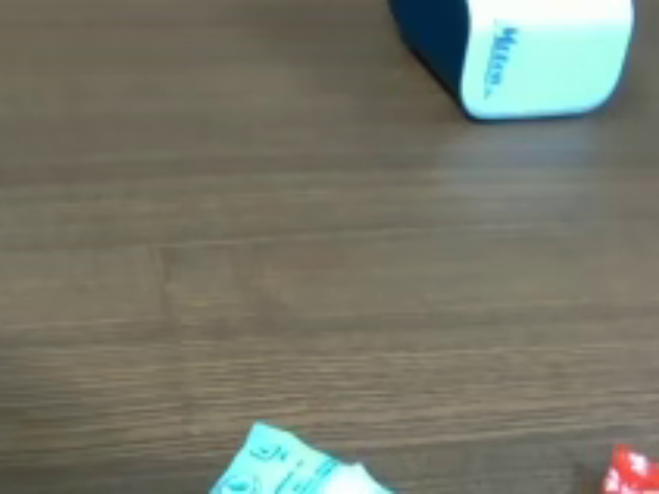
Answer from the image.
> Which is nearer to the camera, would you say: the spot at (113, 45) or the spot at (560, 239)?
the spot at (560, 239)
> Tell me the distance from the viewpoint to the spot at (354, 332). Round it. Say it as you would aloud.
thirty-seven centimetres
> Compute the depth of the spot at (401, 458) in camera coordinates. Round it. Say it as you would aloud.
thirty-two centimetres
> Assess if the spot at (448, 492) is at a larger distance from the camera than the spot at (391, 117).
nope
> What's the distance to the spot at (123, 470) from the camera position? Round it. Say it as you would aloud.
thirty centimetres
